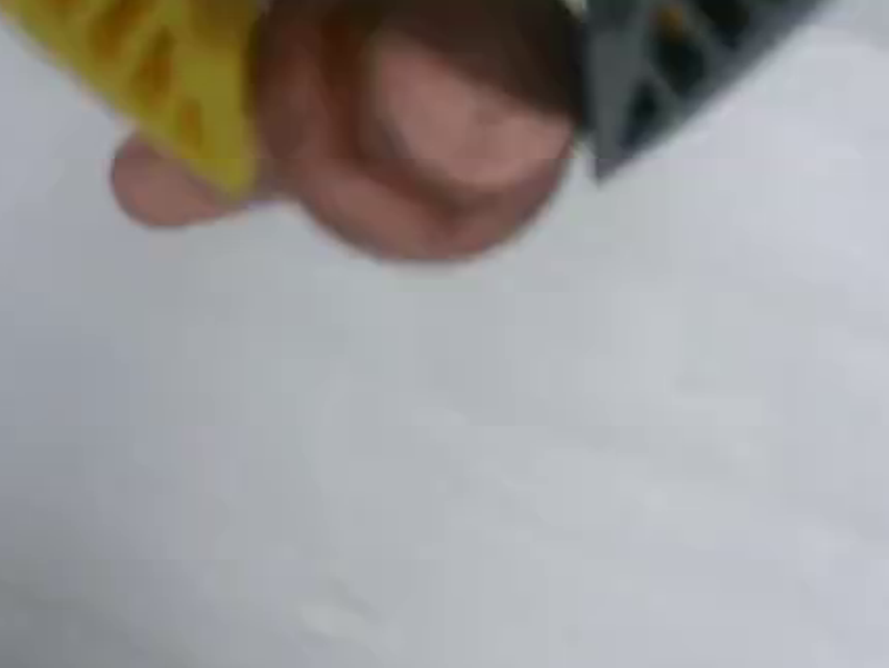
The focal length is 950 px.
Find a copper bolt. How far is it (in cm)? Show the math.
Location: (422, 97)
Endpoints: (255, 87), (577, 87)
Apparent span = 577 - 255 = 322 px
True span ≈ 3.1 cm
Depth = focal length · true span / apparent span = 950 · 3.1 / 322 = 9.1 cm
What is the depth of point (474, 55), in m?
0.09
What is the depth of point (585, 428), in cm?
24.3
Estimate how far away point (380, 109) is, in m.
0.09
